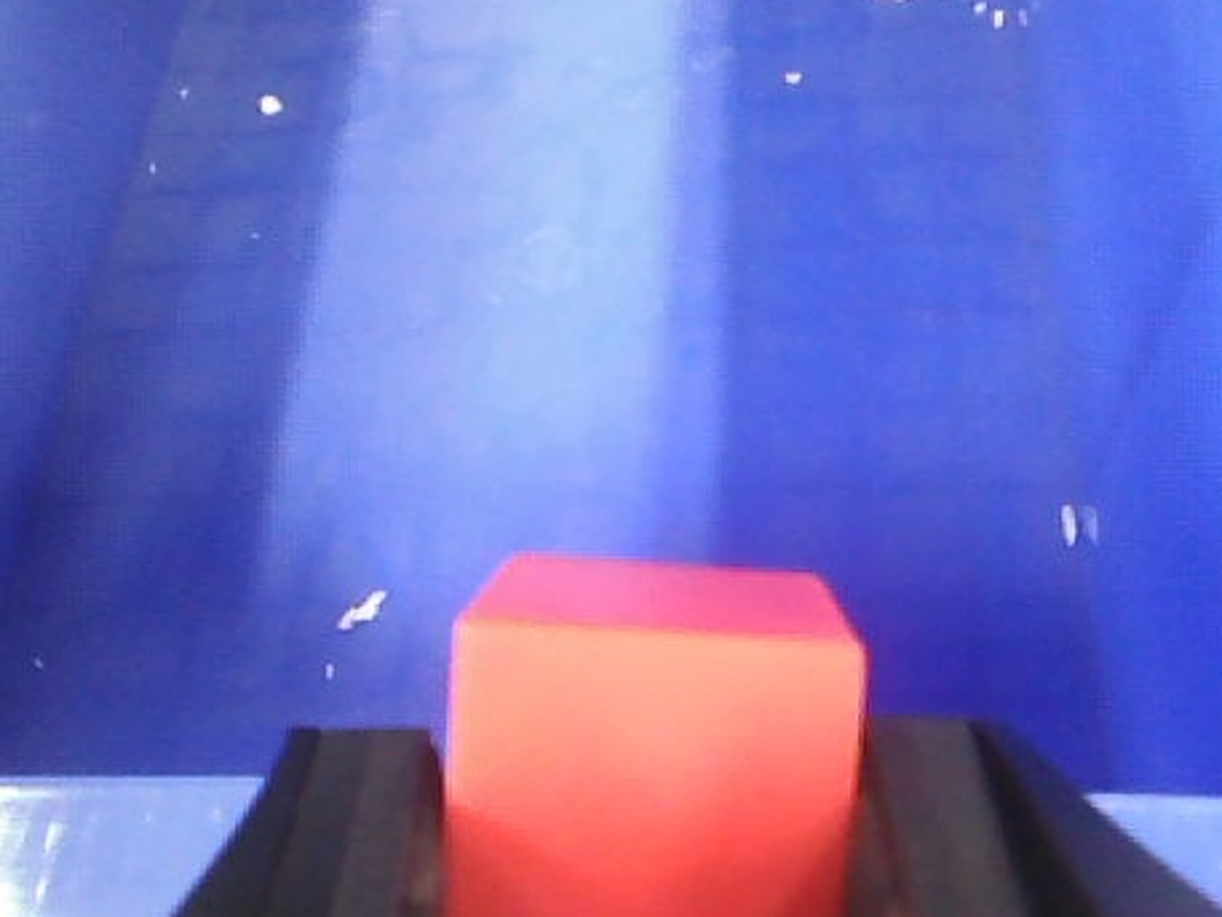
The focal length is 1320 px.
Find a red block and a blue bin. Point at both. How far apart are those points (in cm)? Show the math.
Red block: pixel (659, 792), depth ≈ 10.2 cm
Blue bin: pixel (25, 843), depth ≈ 18.2 cm
Difference across the image ≈ 9.0 cm
Depth difference = 18.2 - 10.2 = 8.0 cm
Total distance = sqrt(difference across the image^2 + depth difference^2) = sqrt(9.0^2 + 8.0^2) = 12.0 cm
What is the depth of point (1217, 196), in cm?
27.2
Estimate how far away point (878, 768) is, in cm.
10.1
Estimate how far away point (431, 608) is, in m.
0.375
